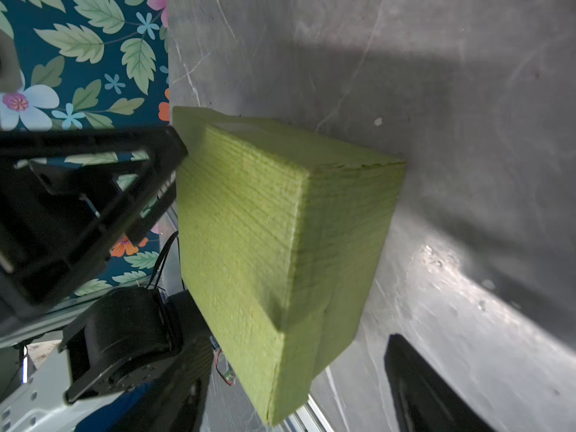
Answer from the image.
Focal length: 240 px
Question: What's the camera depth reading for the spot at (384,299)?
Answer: 152mm

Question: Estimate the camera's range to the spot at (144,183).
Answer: 110mm

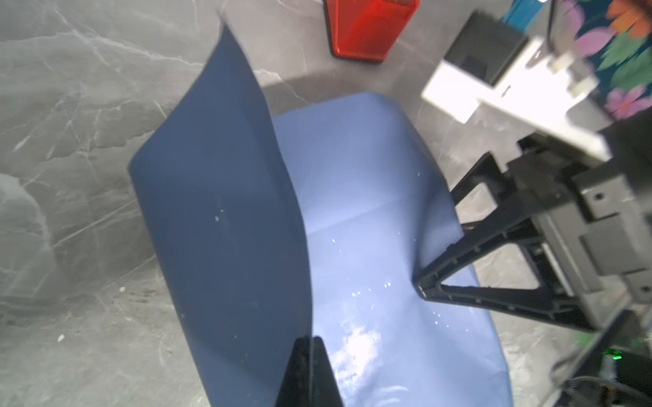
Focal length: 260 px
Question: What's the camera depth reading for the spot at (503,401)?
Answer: 187mm

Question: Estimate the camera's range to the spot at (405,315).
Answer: 167mm

